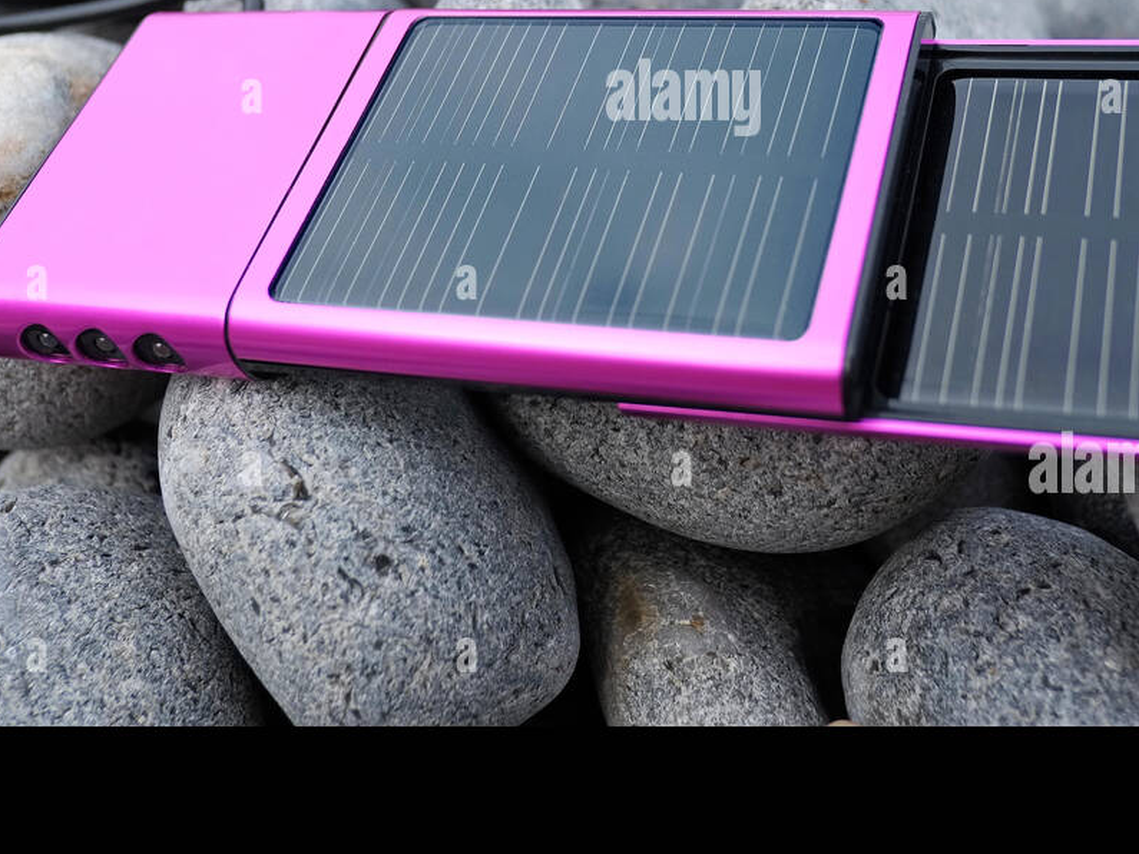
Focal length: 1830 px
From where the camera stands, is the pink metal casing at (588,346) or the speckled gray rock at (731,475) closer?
It's the pink metal casing.
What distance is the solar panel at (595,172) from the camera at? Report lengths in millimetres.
Its depth is about 250 mm.
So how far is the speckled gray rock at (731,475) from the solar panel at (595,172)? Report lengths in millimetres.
The distance is about 49 mm.
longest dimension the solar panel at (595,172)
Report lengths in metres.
Looks like 0.08 m.
